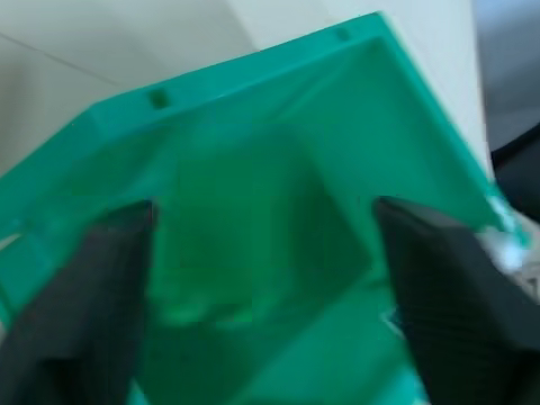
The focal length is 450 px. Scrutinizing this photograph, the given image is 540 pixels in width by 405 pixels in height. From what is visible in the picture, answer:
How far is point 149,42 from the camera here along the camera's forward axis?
23.6 centimetres

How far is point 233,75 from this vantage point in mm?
143

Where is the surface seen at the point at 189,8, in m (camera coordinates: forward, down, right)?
(0.258, -0.117, -0.048)

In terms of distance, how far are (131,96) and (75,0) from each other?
0.462 ft

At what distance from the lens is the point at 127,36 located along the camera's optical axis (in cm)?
23.1

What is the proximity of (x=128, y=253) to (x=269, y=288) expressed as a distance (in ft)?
0.540

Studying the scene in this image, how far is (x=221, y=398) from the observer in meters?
0.197

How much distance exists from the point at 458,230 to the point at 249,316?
6.16 inches

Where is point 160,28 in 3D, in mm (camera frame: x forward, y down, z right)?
(243, -98, -62)

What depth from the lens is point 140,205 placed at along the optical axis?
9.4cm

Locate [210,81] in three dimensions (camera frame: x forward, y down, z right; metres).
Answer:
(0.139, -0.038, -0.019)

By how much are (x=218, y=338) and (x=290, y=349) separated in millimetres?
37

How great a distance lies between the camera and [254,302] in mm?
225

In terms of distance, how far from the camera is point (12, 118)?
188mm

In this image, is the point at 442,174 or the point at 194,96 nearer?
the point at 194,96

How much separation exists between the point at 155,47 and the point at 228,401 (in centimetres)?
18.3

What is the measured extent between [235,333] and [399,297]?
137mm

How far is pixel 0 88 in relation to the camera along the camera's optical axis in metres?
0.188

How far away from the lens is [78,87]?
20.8cm
